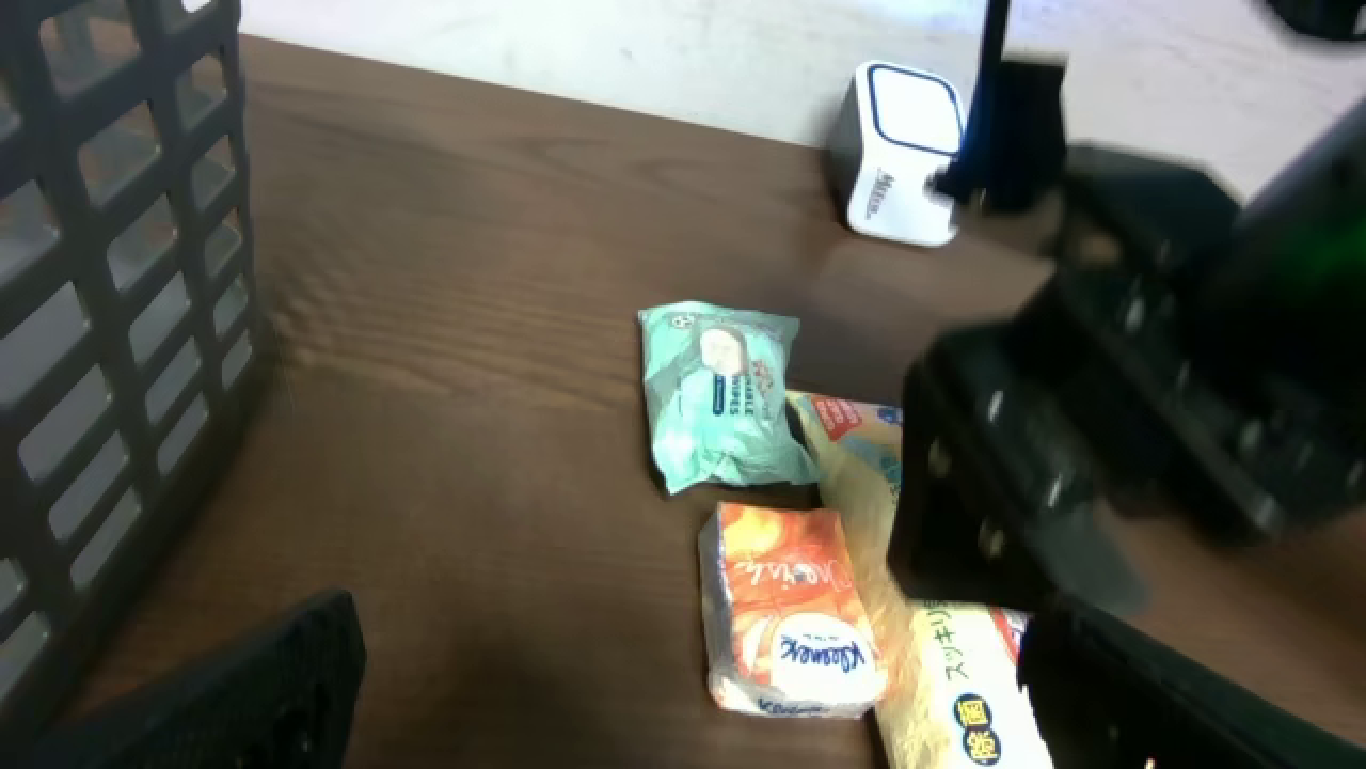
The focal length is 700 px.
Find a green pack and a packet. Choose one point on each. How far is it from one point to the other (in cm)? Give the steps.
Green pack: pixel (722, 441), depth ≈ 29.3 cm
Packet: pixel (795, 661), depth ≈ 22.5 cm
Difference in the image plane ≈ 6.9 cm
Depth difference = 29.3 - 22.5 = 6.8 cm
Total distance = √(difference in the image plane² + depth difference²) = √(6.9² + 6.8²) = 9.7 cm
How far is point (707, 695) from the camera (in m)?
0.236
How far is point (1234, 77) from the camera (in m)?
0.570
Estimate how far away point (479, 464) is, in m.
0.281
